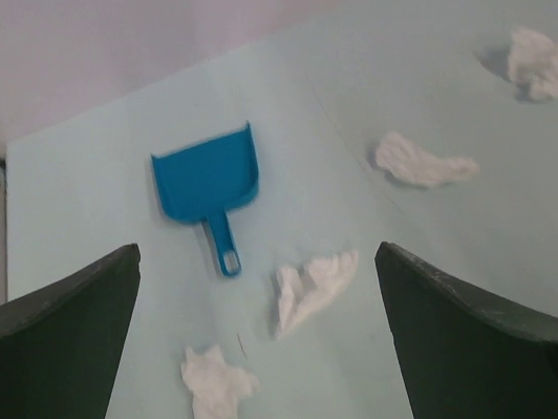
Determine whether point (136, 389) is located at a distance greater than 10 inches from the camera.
Yes.
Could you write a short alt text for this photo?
A blue dustpan and crumpled white scraps lie on a pale surface, seen between two dark gripper fingers.
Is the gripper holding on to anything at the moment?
No, it's empty.
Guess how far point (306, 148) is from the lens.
18.7 inches.
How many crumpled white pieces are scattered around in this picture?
There are four crumpled white pieces.
